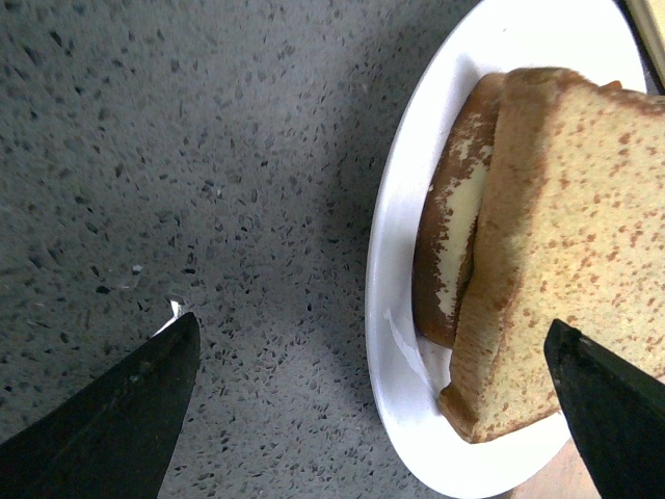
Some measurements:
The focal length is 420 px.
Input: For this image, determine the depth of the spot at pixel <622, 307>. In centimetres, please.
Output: 13.6 cm
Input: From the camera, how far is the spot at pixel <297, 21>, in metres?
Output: 0.113 m
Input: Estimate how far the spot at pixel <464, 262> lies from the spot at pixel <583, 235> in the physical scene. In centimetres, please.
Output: 3.3 cm
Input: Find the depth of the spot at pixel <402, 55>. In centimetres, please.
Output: 13.6 cm
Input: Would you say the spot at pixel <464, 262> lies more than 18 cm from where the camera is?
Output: no
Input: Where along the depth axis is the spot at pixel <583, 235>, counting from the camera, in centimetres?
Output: 11.7 cm
